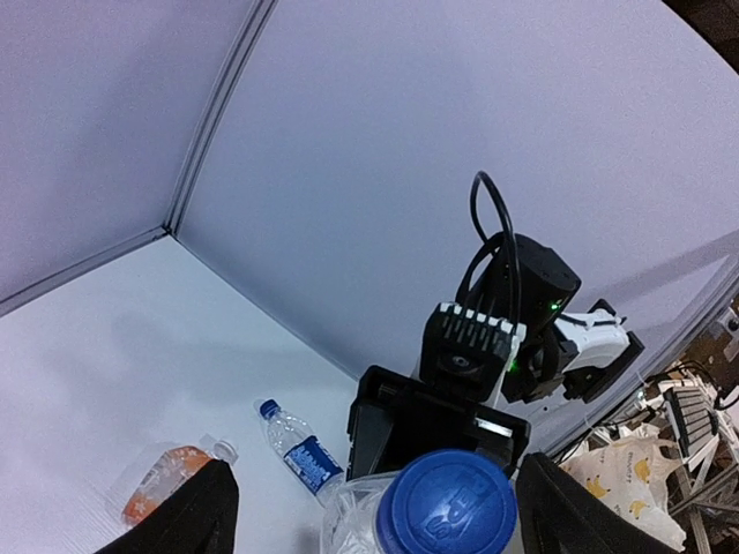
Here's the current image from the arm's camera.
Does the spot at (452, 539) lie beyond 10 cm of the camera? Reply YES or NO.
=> NO
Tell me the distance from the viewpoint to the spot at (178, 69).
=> Approx. 56.6 cm
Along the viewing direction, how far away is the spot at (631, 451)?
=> Approx. 66.5 cm
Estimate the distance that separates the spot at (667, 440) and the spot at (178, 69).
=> Approx. 125.7 cm
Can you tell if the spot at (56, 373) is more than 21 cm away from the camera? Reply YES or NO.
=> YES
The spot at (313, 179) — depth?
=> Approx. 71.5 cm
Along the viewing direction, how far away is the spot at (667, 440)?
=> Approx. 65.8 cm
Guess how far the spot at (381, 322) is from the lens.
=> Approx. 78.1 cm
